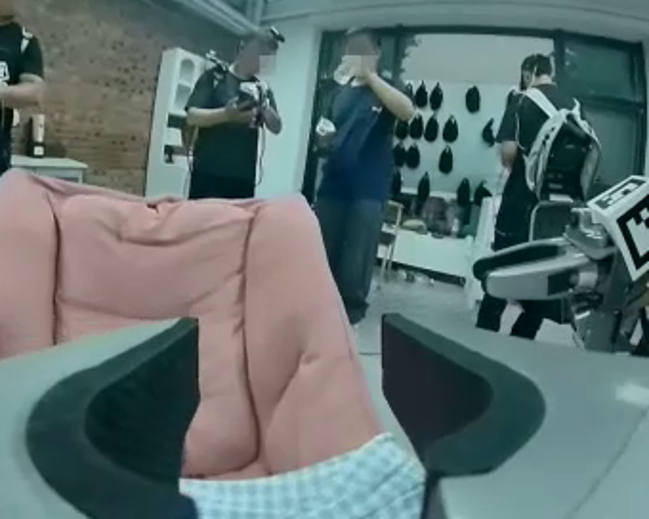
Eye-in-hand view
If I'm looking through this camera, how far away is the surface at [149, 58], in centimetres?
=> Looks like 200.4 centimetres.
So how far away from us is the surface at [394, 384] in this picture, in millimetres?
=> About 103 millimetres from the camera.
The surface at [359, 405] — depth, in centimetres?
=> That's 42.5 centimetres.
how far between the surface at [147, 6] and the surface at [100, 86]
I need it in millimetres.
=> ~981 millimetres
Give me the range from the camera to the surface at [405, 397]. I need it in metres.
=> I'd say 0.097 metres.
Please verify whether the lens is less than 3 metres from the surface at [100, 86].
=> Yes.
